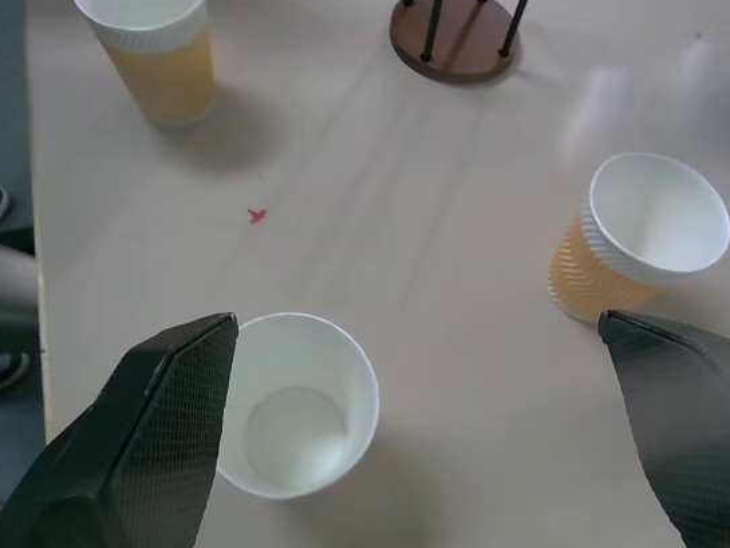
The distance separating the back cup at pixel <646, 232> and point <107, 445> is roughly 31 centimetres.
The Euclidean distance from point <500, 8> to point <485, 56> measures 6 centimetres.
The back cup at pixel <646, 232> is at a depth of 30 centimetres.
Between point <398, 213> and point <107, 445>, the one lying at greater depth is point <398, 213>.
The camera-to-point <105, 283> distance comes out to 31 centimetres.
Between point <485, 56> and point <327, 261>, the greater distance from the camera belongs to point <485, 56>.
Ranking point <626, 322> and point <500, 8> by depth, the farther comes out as point <500, 8>.
